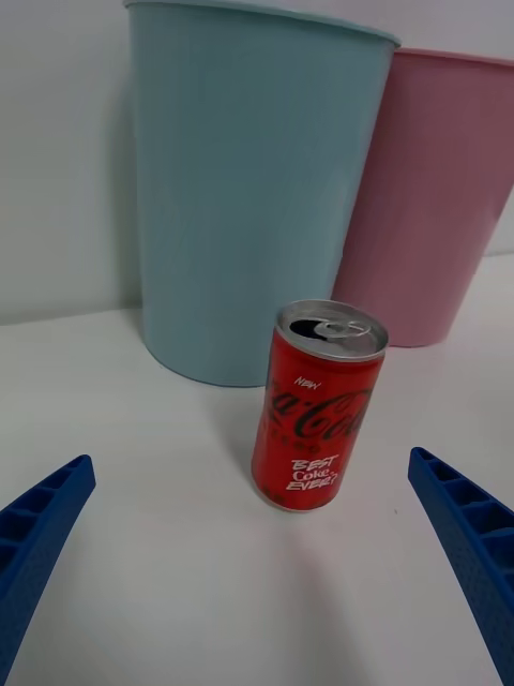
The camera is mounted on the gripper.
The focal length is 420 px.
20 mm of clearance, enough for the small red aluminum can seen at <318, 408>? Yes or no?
no

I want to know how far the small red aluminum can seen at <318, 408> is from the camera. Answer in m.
0.185 m

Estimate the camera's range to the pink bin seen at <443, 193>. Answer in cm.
31.4 cm

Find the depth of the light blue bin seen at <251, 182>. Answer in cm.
23.6 cm

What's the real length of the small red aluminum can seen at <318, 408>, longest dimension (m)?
0.111 m

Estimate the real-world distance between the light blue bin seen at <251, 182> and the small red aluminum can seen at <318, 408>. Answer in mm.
133 mm

